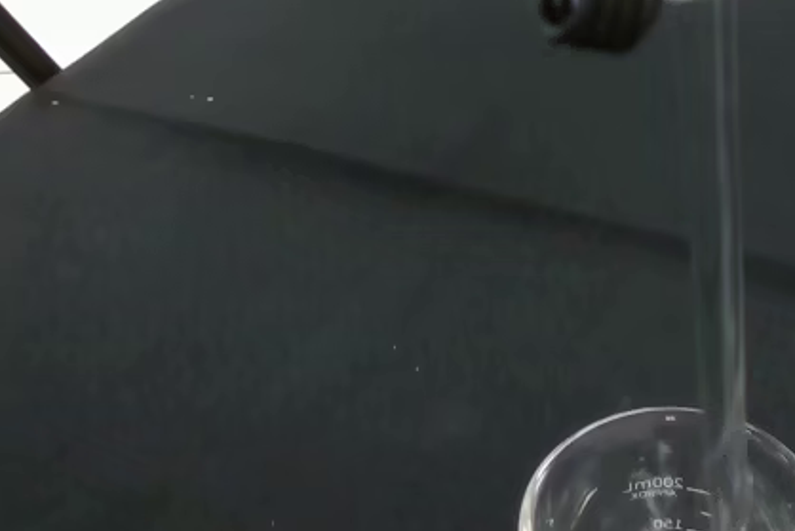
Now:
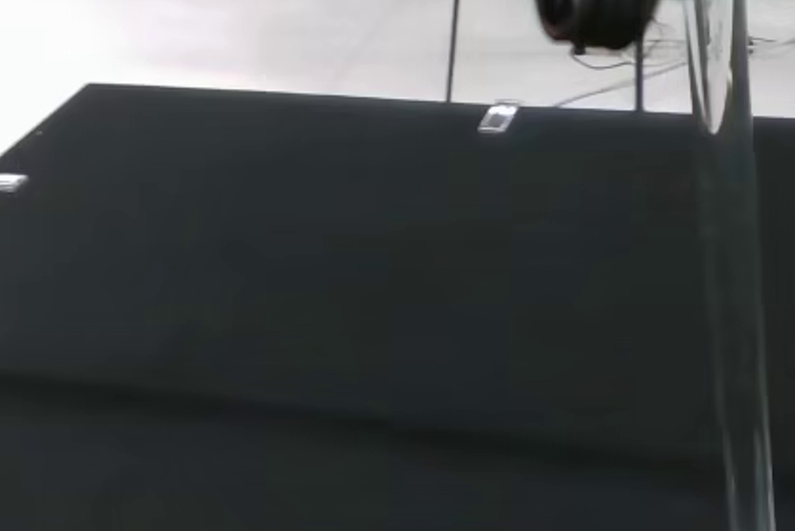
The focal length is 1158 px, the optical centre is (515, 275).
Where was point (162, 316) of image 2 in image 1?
[464, 105]
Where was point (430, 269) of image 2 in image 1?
[789, 83]
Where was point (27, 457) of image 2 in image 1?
[313, 244]
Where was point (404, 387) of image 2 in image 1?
[763, 220]
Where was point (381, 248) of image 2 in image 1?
[725, 52]
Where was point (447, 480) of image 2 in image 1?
out of view
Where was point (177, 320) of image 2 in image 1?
[482, 111]
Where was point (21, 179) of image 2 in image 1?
out of view
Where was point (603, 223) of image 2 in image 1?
out of view
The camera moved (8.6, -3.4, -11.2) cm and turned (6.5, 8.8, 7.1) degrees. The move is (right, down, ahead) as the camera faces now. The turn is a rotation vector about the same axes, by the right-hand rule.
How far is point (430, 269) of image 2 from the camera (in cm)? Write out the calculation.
Same point in image 1: (789, 83)
Lens distortion: small
Corrected for the turn = (789, 83) rotated by (-6.5, -8.8, -7.1) degrees = (588, 198)
Parallax in x = 588 − 430 = 158 px
Pixels from centre = 588 − 515 = 73 px
Depth = (focal length × move right − pixels from centre × move ahead) ÷ parallax = (1158 × 8.6 − 73 × (-11.2)) ÷ 158 = (9958.8 − (-817.6)) ÷ 158 = 10776.4 ÷ 158 = 68.2 cm
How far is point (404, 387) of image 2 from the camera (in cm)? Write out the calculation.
Same point in image 1: (763, 220)
Lens distortion: small
Corrected for the turn = (763, 220) rotated by (-6.5, -8.8, -7.1) degrees = (581, 332)
Parallax in x = 581 − 404 = 177 px
Pixels from centre = 581 − 515 = 66 px
Depth = (focal length × move right − pixels from centre × move ahead) ÷ parallax = (1158 × 8.6 − 66 × (-11.2)) ÷ 177 = (9958.8 − (-739.2)) ÷ 177 = 10698 ÷ 177 = 60.4 cm
